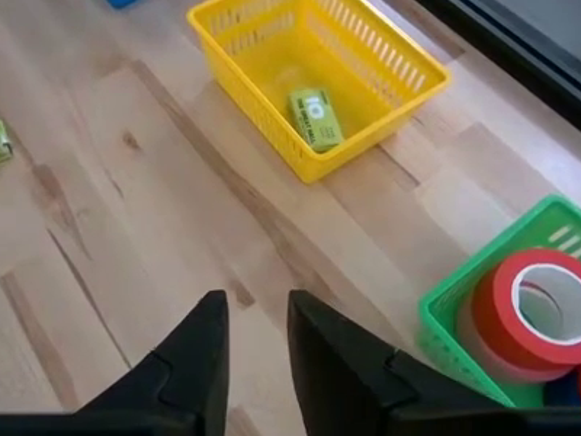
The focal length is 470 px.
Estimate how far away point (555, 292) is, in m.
0.25
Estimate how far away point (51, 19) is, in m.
0.41
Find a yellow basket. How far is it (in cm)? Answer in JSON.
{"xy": [294, 35], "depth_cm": 38.7}
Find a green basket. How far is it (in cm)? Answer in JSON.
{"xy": [555, 225], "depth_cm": 26.5}
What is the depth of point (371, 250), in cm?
31.2
